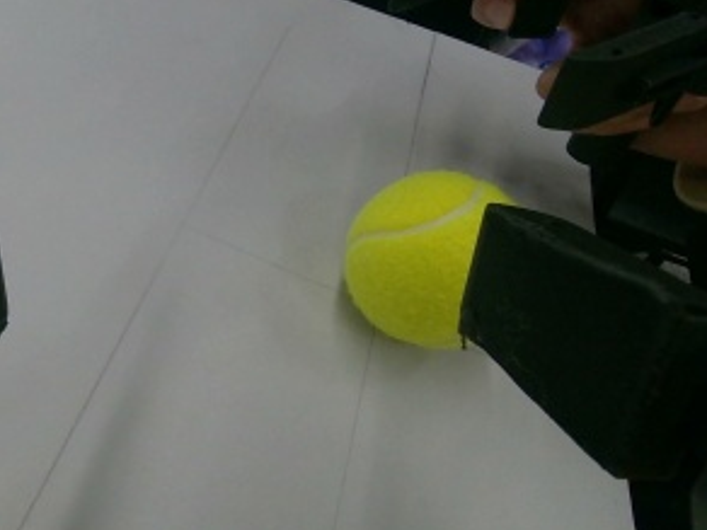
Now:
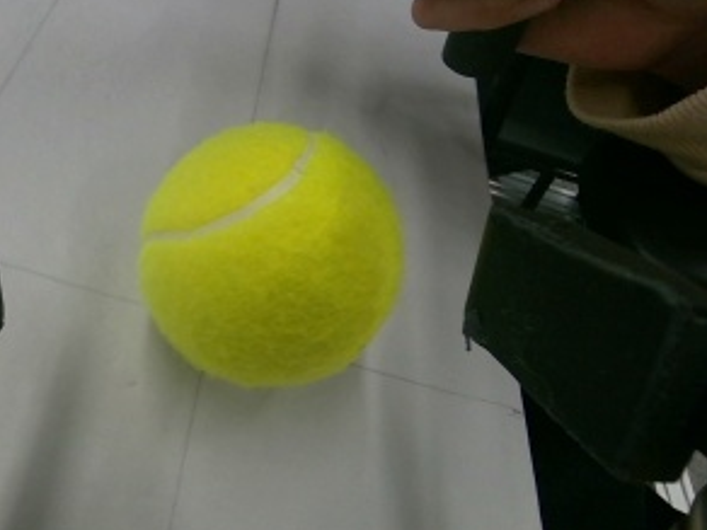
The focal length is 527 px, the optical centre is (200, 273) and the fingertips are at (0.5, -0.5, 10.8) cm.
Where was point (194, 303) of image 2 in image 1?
[397, 277]
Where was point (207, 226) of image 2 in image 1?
[411, 228]
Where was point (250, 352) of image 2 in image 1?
[414, 321]
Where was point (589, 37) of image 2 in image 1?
[694, 143]
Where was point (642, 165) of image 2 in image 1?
out of view
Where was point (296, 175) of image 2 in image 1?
[472, 203]
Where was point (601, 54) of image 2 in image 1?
[704, 155]
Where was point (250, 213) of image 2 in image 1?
[441, 223]
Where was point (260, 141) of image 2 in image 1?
[445, 181]
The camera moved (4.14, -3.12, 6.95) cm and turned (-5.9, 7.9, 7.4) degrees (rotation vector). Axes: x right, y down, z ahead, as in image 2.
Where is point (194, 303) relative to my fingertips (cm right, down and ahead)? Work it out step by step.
In image 1: (397, 277)
Lens distortion: small
With the camera's turn undone = (397, 277) rotated by (5.9, -7.9, -7.4) degrees = (314, 204)
Disparity in x = 314 − 194 = 120 px
Pixels from centre = 314 − 200 = 114 px
Depth = (focal length × move right − pixels from centre × move ahead) ÷ disparity = (527 × 4.14 − 114 × 6.95) ÷ 120 = (2181.78 − 792.3) ÷ 120 = 1389.48 ÷ 120 = 11.6 cm
Right of the camera = (x − centre x) × depth ÷ focal length = (194 − 200) × 11.6 ÷ 527 = -0.1 cm
Down from the camera = (y − centre y) × depth ÷ focal length = (303 − 273) × 11.6 ÷ 527 = 0.7 cm
From the fingertips = (right, down, depth) − fingertips = (-0.1, 0.7, 11.6) − (0.5, -0.5, 10.8) = (-0.6, 1.2, 0.8) cm
Would closing now pinch that exact spot? maybe
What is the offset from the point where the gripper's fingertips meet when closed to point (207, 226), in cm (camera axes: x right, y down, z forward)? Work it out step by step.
In image 1: (411, 228)
Lens distortion: small
With the camera's turn undone = (411, 228) rotated by (5.9, -7.9, -7.4) degrees = (323, 154)
Disparity in x = 323 − 207 = 116 px
Pixels from centre = 323 − 200 = 123 px
Depth = (focal length × move right − pixels from centre × move ahead) ÷ disparity = (527 × 4.14 − 123 × 6.95) ÷ 116 = (2181.78 − 854.85) ÷ 116 = 1326.93 ÷ 116 = 11.4 cm
Right of the camera = (x − centre x) × depth ÷ focal length = (207 − 200) × 11.4 ÷ 527 = 0.2 cm
Down from the camera = (y − centre y) × depth ÷ focal length = (226 − 273) × 11.4 ÷ 527 = -1.0 cm
From the fingertips = (right, down, depth) − fingertips = (0.2, -1.0, 11.4) − (0.5, -0.5, 10.8) = (-0.3, -0.5, 0.6) cm
Would closing now pinch that exact spot? maybe
